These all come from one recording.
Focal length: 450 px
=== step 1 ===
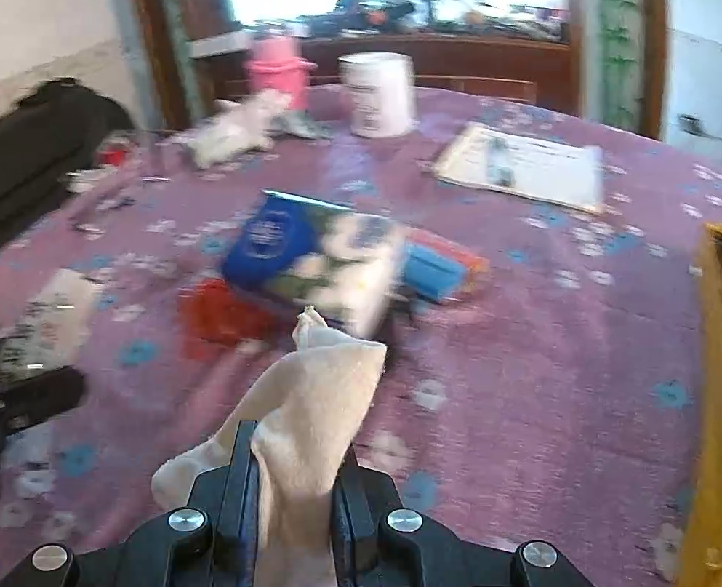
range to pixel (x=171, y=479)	4 in
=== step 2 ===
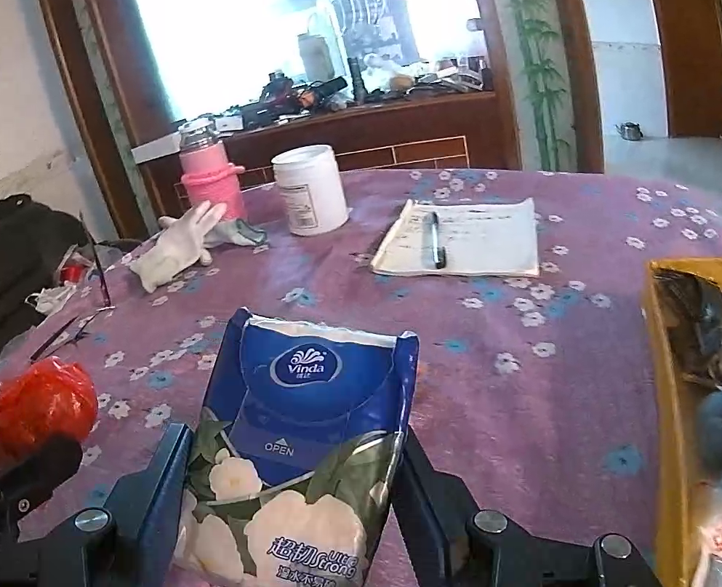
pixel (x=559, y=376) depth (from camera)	11 in
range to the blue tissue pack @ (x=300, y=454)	4 in
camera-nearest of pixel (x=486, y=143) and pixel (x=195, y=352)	pixel (x=195, y=352)
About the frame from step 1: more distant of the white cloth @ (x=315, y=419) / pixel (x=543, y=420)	pixel (x=543, y=420)
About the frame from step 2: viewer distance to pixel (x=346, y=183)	28 in
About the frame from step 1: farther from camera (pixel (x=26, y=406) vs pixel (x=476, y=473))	pixel (x=476, y=473)
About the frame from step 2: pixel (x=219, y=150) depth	24 in
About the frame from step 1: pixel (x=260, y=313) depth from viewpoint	10 in
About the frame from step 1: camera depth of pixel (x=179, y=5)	50 in
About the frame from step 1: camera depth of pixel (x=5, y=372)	5 in
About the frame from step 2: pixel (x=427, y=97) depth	44 in
